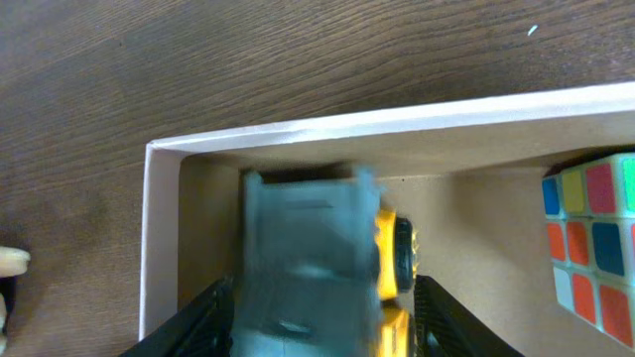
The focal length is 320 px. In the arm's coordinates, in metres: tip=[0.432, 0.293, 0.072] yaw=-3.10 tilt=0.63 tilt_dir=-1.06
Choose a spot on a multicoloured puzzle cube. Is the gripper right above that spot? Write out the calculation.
Multicoloured puzzle cube: pixel (589, 191)
Spot straight below the gripper: (326, 286)
Error right in the image ≈ 0.084 m
Error up in the image ≈ 0.032 m
Image right, in the arm's axes = (cos(yaw), sin(yaw)) = (cos(-3.10), sin(-3.10)) = (-0.999, -0.042)
Image up, in the arm's axes = (-sin(yaw), cos(yaw)) = (0.042, -0.999)
Move = error right × image right + error up × image up = 0.084 × (-0.999, -0.042) + 0.032 × (0.042, -0.999) = (-0.083, -0.035) m
New position = tip + move = (0.432, 0.293) + (-0.083, -0.035) = (0.349, 0.258) m
Distance to move = √((-0.083)² + (-0.035)²) = 0.090 m
Lined up (within 0.02 m)? 0.090 ≥ 0.02, so no
